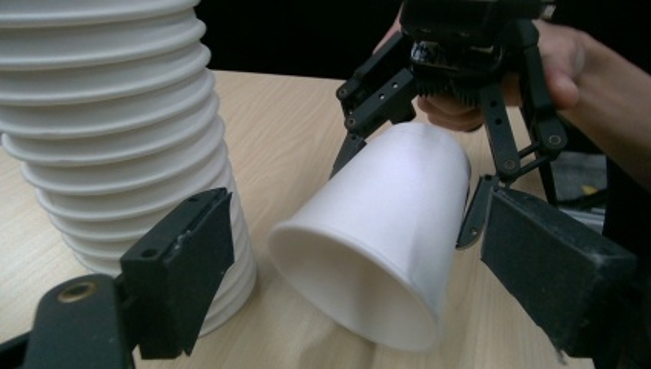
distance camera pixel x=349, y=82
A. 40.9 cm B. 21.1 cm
B
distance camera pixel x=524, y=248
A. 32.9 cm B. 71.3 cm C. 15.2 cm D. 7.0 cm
D
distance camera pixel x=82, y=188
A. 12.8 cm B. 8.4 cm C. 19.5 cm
A
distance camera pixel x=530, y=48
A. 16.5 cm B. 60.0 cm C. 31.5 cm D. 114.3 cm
A
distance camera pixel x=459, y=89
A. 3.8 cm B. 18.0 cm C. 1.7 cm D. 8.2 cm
B
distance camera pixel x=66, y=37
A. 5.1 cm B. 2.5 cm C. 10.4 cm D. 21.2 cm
C
